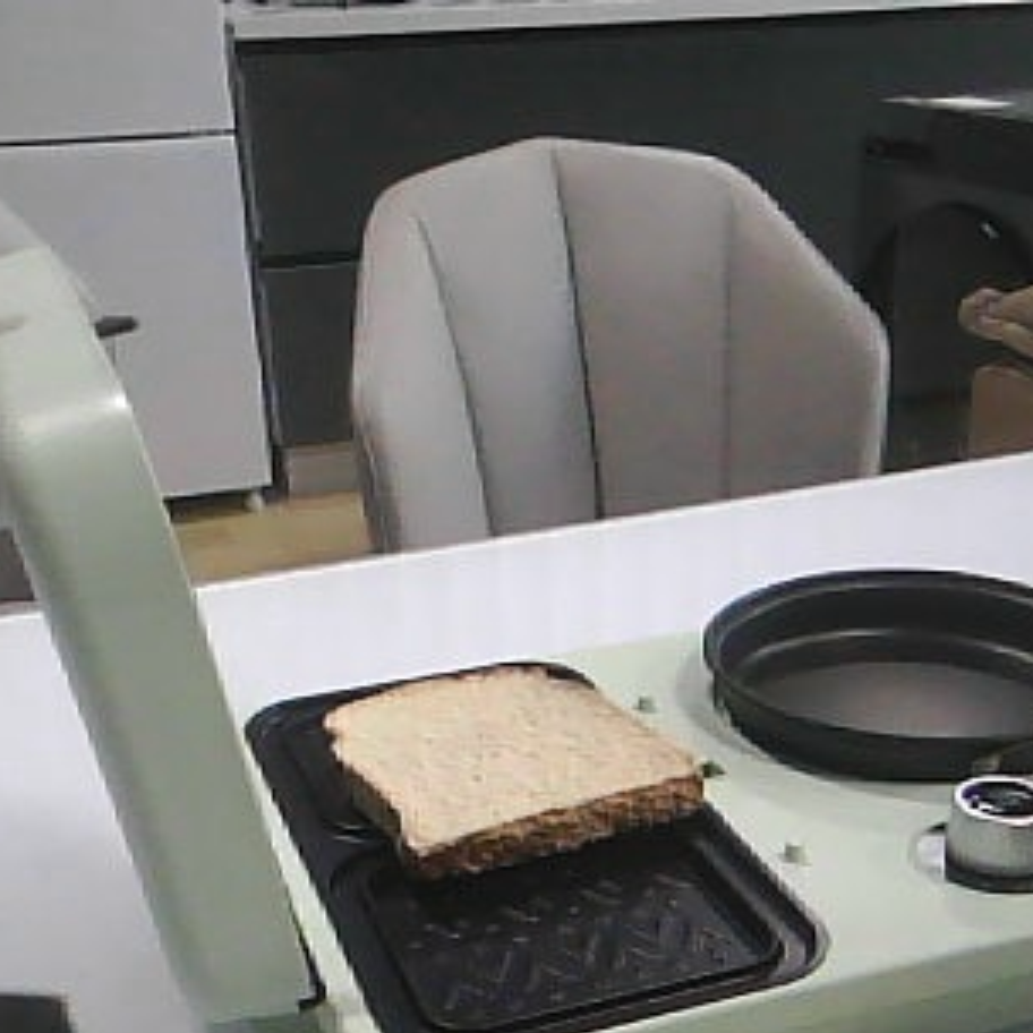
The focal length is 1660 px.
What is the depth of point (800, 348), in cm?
144.6
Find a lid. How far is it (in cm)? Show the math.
Pixel: (66, 450)
Edges: (65, 661), (200, 614)
Size in the image = √((200 − 65)² + (661 − 614)²) = 143 px
True size ≈ 3.1 cm
Distance = focal length × true size ÷ size in the image = 1660 × 3.1 ÷ 143 = 36.0 cm
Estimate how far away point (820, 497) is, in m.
1.05
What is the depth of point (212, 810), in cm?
38.0
